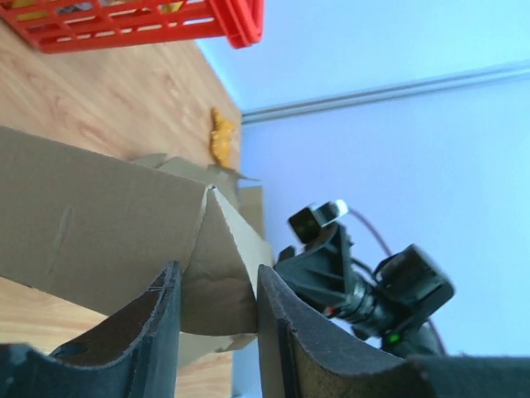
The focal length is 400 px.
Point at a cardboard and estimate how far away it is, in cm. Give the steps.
Pixel: (67, 219)
Endpoints: (29, 285), (88, 151)
Apparent size = √((88 - 29)² + (285 - 151)²) = 146 px
True size ≈ 6.0 cm
Distance from the camera = focal length × true size / apparent size = 400 × 6.0 / 146 = 16.4 cm
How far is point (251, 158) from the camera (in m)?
1.085
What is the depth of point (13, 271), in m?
0.162
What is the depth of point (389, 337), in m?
0.467
